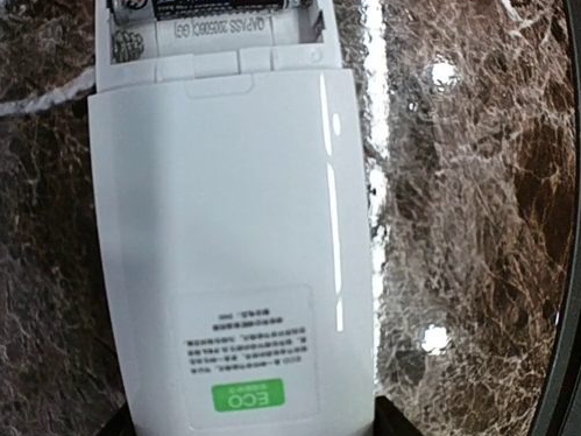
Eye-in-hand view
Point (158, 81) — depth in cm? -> 7.5
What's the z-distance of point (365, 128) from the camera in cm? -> 9.4
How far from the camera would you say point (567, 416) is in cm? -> 11.7
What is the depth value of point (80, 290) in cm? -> 9.1
